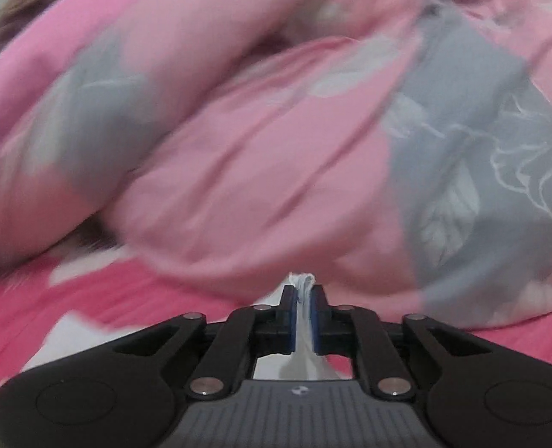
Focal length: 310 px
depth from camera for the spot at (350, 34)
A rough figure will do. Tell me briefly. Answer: It's about 32 cm away.
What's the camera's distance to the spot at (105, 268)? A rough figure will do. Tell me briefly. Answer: About 32 cm.
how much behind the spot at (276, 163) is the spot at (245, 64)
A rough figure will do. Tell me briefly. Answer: Looks like 8 cm.
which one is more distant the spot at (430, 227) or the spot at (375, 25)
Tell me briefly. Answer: The spot at (375, 25) is farther.
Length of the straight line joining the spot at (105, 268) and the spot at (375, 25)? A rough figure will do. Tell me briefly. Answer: About 42 cm.
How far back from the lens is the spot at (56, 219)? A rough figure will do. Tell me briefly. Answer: Around 32 cm.
